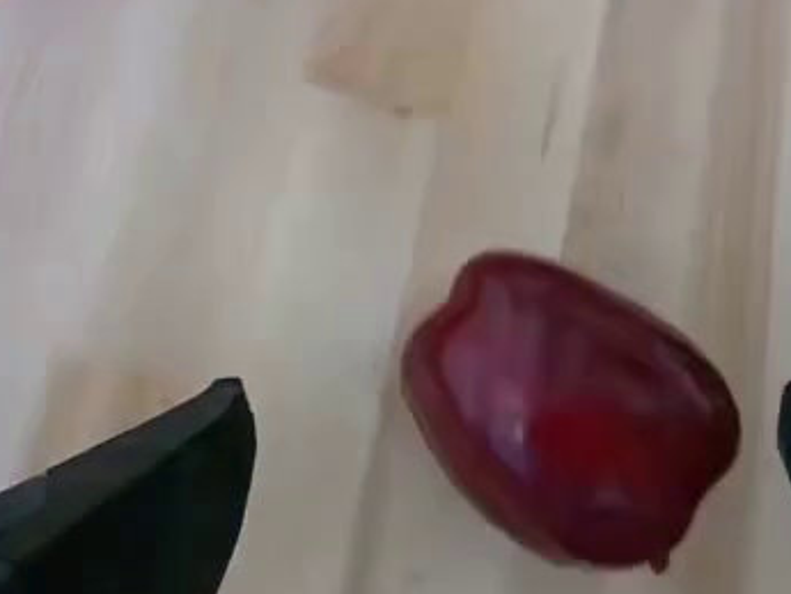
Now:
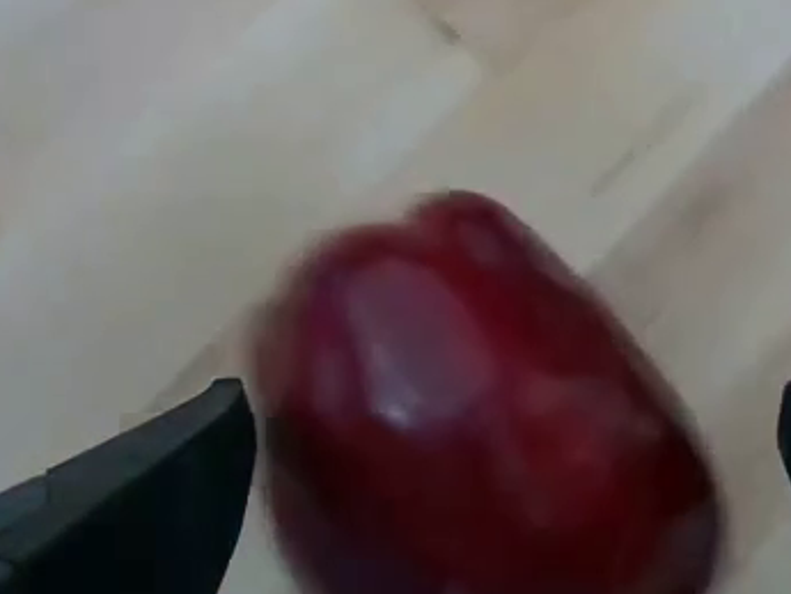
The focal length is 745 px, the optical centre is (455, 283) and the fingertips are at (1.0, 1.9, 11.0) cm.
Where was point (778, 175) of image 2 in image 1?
[642, 82]
